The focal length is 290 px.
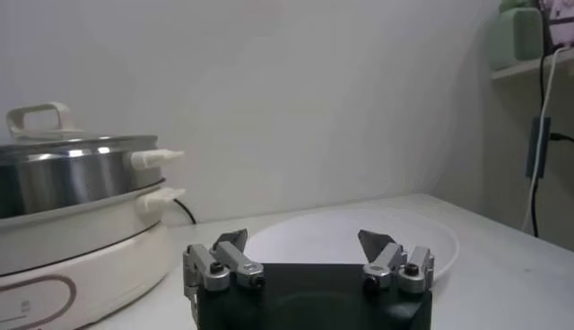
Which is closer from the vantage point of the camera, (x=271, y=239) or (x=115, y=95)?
(x=271, y=239)

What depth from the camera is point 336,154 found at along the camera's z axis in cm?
72.1

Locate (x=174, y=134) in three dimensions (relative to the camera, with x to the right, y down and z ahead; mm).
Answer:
(-256, -71, 648)

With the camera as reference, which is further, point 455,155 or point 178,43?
point 455,155

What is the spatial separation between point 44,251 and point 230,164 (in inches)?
15.70

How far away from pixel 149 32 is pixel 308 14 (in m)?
0.348

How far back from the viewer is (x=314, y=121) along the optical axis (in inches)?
27.56

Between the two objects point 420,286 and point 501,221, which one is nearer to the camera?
point 420,286

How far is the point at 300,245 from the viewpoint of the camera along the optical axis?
49.6 centimetres

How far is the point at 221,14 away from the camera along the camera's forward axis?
2.068 ft

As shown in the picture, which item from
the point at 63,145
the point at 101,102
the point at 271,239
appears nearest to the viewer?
the point at 63,145

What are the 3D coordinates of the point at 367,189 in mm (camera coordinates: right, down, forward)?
(195, 59, 747)

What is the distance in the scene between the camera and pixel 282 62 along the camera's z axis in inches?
26.30

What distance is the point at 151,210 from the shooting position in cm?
38.9

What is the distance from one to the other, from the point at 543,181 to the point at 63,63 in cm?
119.0

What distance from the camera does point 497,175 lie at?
809 millimetres

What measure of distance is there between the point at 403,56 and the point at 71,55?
28.84 inches

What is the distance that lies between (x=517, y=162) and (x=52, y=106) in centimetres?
105.2

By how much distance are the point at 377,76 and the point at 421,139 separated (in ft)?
0.654

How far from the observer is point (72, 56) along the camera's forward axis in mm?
589

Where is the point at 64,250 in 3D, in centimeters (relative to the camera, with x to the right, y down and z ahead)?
(-25.0, 9.3, 32.1)

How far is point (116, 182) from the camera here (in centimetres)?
35.9

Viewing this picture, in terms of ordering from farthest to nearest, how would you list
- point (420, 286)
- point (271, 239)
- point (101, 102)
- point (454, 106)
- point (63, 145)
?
point (454, 106) → point (101, 102) → point (271, 239) → point (63, 145) → point (420, 286)
